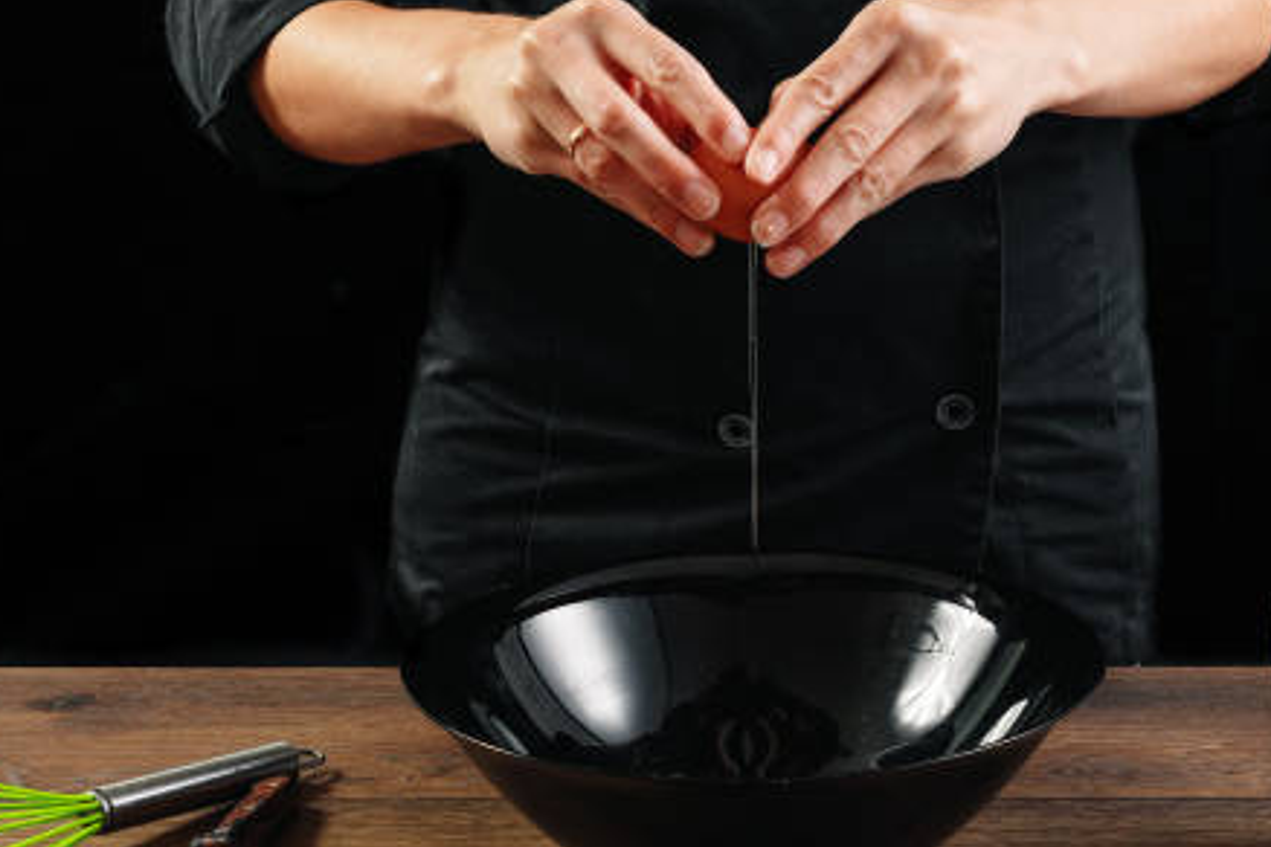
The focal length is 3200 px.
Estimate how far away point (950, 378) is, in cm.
163.3
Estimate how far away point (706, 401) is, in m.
1.633
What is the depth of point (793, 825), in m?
1.177
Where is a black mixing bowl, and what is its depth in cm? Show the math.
Location: (753, 717)
Endpoints: (439, 723), (1101, 677)
Apparent span = sqrt((1101 - 439)^2 + (723 - 677)^2) = 664 px
Real span ≈ 27.1 cm
Depth = focal length * real span / apparent span = 3200 * 27.1 / 664 = 130.6 cm
